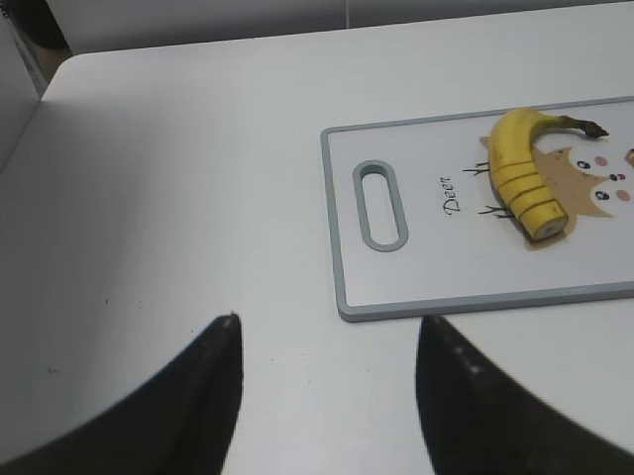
How far off is the point at (352, 235) from the point at (255, 151), in centimeters? Round it. -> 15
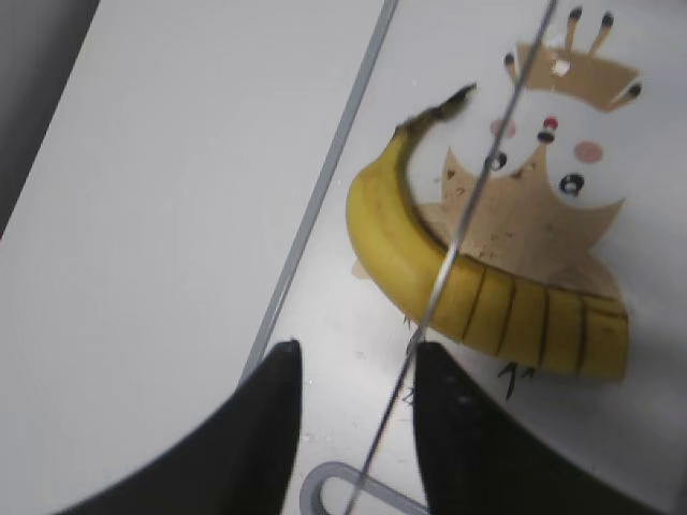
How far off is the point at (130, 207) from the point at (47, 462), in centimeters? Round it. -> 17
